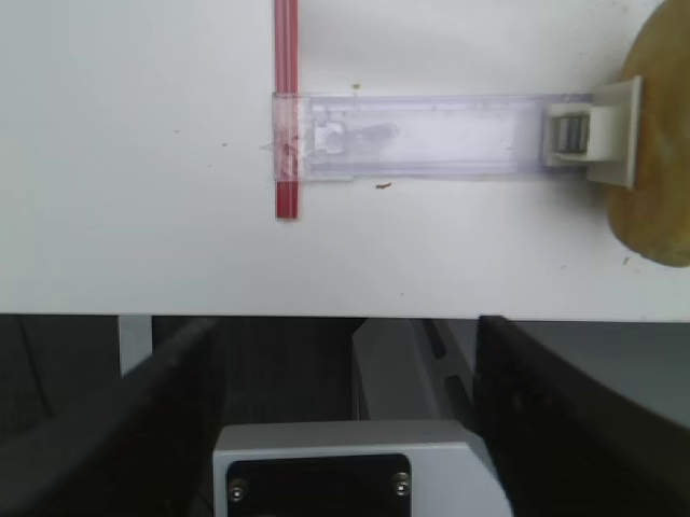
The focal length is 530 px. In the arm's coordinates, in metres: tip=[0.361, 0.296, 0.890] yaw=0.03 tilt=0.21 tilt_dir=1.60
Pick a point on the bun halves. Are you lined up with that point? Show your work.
Bun halves: at (661, 161)
Spot straight below the gripper: (346, 246)
Gap right in the image: about 0.102 m
Gap up in the image: about 0.042 m
Image right, in the arm's axes = (cos(yaw), sin(yaw)) = (cos(0.03), sin(0.03)) = (1.000, 0.030)
Image up, in the arm's axes = (-sin(yaw), cos(yaw)) = (-0.030, 1.000)
Move = gap right * image right + gap up * image up = 0.102 * (1.000, 0.030) + 0.042 * (-0.030, 1.000) = (0.101, 0.045) m
Target = tip + move = (0.361, 0.296) + (0.101, 0.045) = (0.462, 0.341) m
Length of the move = sqrt(0.101^2 + 0.045^2) = 0.111 m
Lined up (within 0.02 m)? 0.111 >= 0.02, so no
